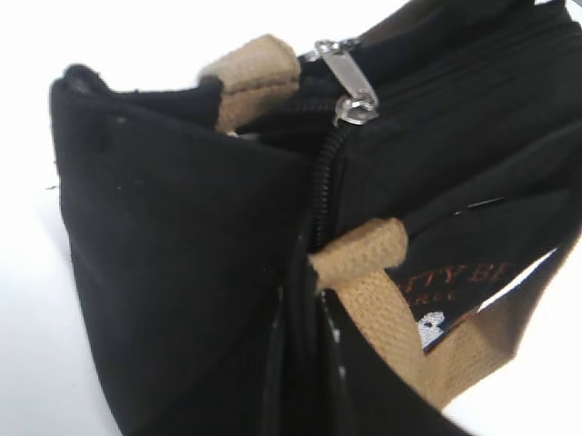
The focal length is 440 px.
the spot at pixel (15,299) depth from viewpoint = 24 cm
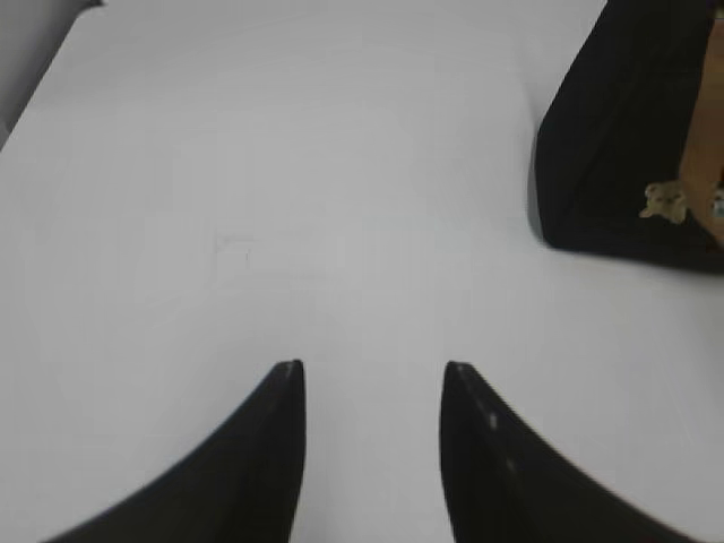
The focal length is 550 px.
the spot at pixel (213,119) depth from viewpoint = 56 cm
